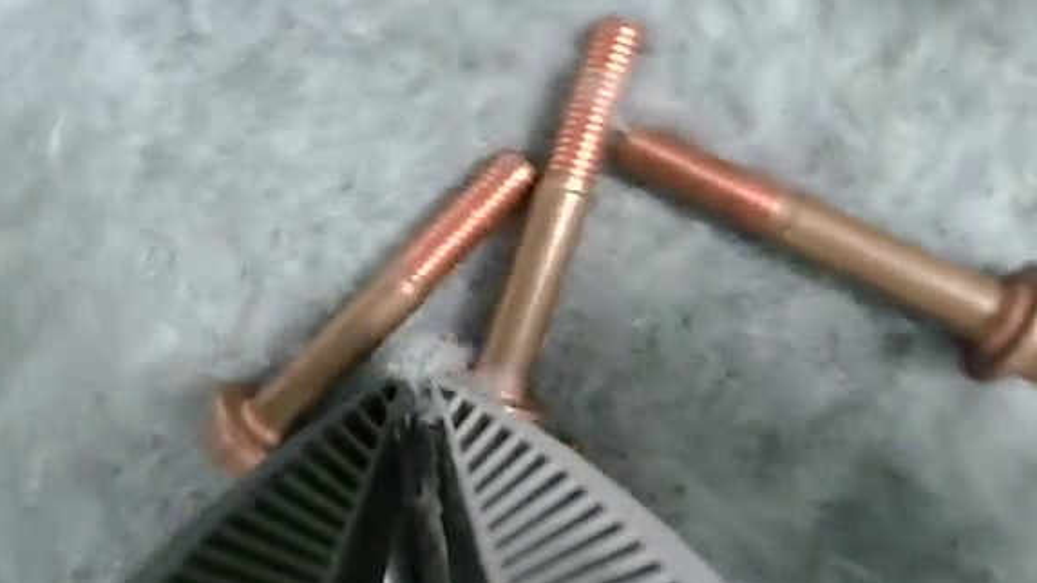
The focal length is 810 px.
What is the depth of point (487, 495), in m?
0.099
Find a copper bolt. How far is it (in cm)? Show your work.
Pixel: (250, 420)
Endpoints: (214, 451), (524, 160)
Span in the image = sqrt((524 - 214)^2 + (451 - 160)^2) = 425 px
True span ≈ 7.5 cm
Depth = focal length * true span / span in the image = 810 * 7.5 / 425 = 14.3 cm
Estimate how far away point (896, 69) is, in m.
0.137
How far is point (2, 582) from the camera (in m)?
0.169
